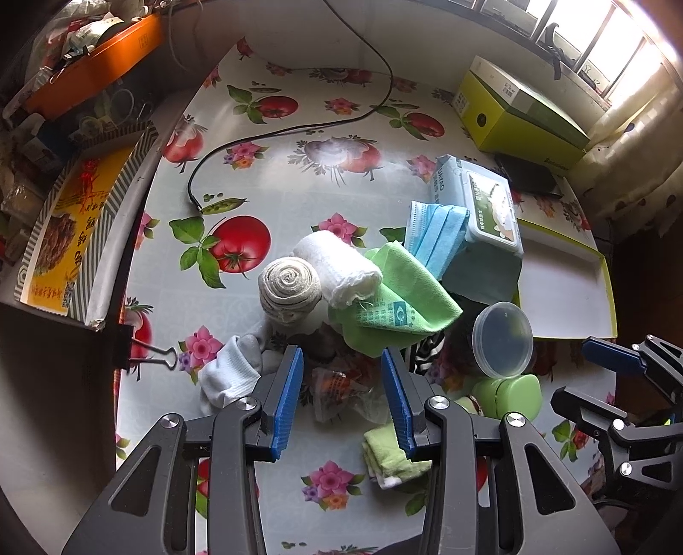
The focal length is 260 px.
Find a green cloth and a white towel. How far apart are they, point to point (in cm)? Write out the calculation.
Green cloth: pixel (411, 307), depth ≈ 18.4 cm
White towel: pixel (347, 274), depth ≈ 18.7 cm
Offset across the image ≈ 5.2 cm
Depth offset = 18.7 − 18.4 = 0.3 cm
Straight-line distance = √(offset across the image² + depth offset²) = √(5.2² + 0.3²) = 5.2 cm
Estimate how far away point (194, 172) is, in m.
0.278
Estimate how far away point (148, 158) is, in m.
0.298
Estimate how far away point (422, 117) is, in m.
0.372
